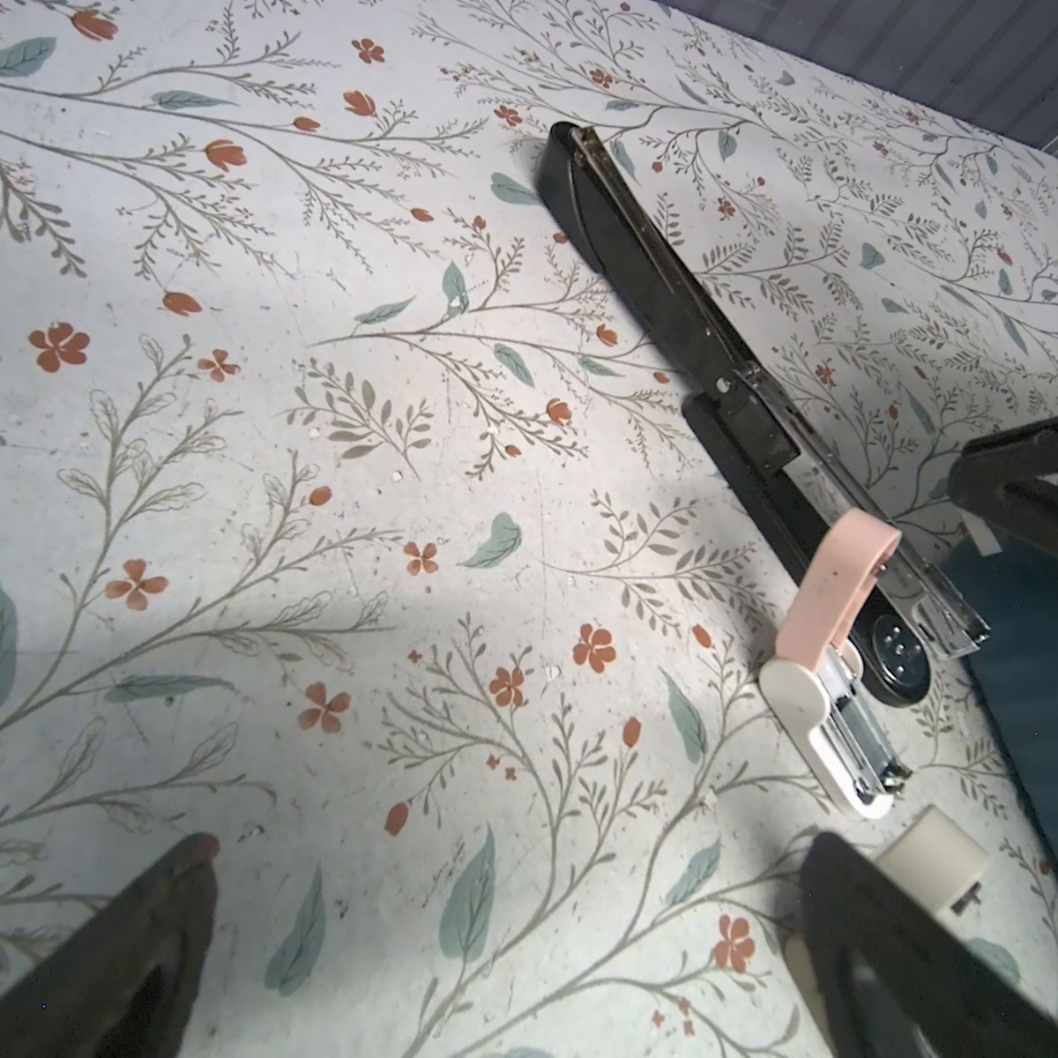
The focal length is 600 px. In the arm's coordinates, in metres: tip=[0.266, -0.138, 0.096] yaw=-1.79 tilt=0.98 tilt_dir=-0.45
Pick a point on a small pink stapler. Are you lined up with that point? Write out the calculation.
Small pink stapler: at (808, 681)
Spot straight below the gripper: (402, 867)
Error right in the picture ≈ 0.137 m
Error up in the picture ≈ 0.053 m
Picture right, in the arm's axes = (cos(yaw), sin(yaw)) = (cos(-1.79), sin(-1.79)) = (-0.217, -0.976)
Picture up, in the arm's axes = (-sin(yaw), cos(yaw)) = (0.976, -0.217)
Move = error right × picture right + error up × picture up = 0.137 × (-0.217, -0.976) + 0.053 × (0.976, -0.217) = (0.022, -0.145) m
Goal = tip + move = (0.266, -0.138) + (0.022, -0.145) = (0.288, -0.283) m
Distance to move = √(0.022² + (-0.145)²) = 0.147 m
Lined up (within 0.02 m)? 0.147 ≥ 0.02, so no
